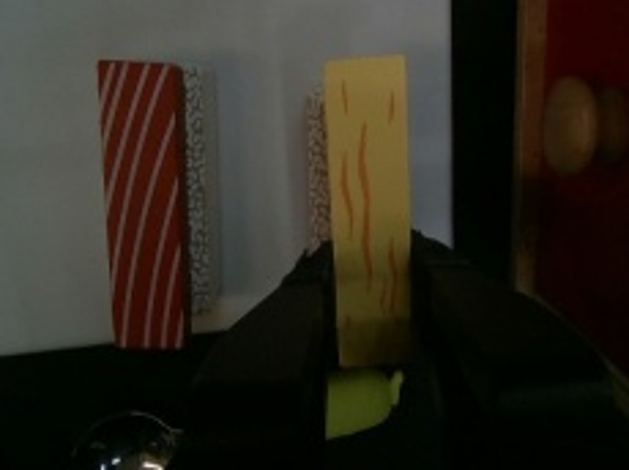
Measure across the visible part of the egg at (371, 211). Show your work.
Physical span ≈ 2.4 cm
Edge pixels: (331, 213), (407, 210)
Span in the image = √((407 − 331)² + (213 − 210)²) = 76 px
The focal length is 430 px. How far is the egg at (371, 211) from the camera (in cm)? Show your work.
Depth = focal length × physical span ÷ span in the image = 430 × 2.4 ÷ 76 = 13.6 cm
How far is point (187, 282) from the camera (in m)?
0.158
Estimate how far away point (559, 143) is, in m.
0.149
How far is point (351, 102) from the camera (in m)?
0.132
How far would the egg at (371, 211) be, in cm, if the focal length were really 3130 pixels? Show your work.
Depth = focal length × physical span ÷ span in the image = 3130 × 2.4 ÷ 76 = 98.8 cm
